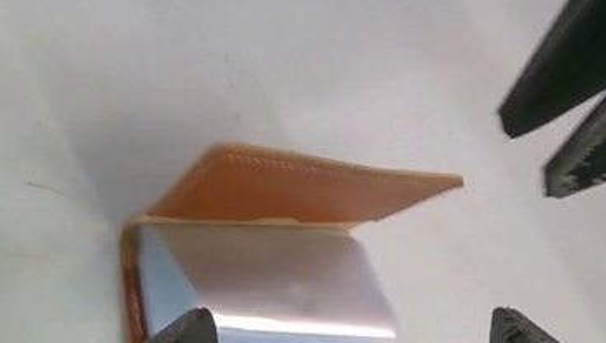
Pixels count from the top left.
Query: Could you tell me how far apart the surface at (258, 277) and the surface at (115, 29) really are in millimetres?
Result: 134
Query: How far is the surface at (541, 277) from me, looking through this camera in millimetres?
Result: 394
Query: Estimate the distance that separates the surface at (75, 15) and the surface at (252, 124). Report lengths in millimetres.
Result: 87
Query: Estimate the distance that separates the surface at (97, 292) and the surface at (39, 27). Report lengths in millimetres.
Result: 115
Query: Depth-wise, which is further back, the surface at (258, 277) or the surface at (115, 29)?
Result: surface at (115, 29)
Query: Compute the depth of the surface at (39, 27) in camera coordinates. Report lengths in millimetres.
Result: 307
